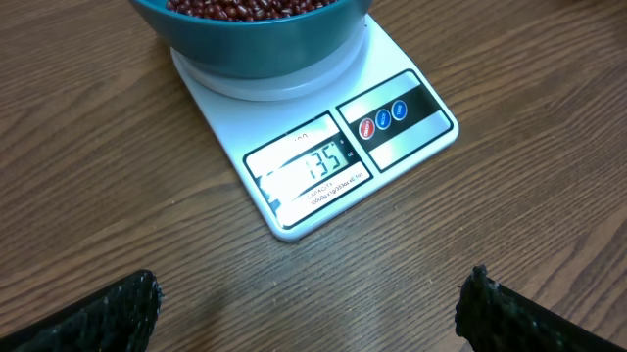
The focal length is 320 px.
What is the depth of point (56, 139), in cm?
22.8
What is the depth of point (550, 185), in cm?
22.8
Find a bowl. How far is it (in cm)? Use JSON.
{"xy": [260, 49], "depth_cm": 15.9}
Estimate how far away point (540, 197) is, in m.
0.224
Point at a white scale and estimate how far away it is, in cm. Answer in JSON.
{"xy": [327, 128], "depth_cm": 21.5}
